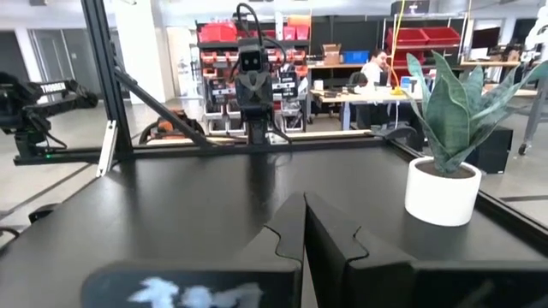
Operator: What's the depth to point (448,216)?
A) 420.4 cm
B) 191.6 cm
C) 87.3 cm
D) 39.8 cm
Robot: D
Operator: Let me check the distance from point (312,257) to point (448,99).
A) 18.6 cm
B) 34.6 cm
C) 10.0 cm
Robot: B
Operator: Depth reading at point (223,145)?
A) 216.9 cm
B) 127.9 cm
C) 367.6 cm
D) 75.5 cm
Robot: D
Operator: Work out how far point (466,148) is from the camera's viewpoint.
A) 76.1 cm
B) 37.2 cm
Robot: B
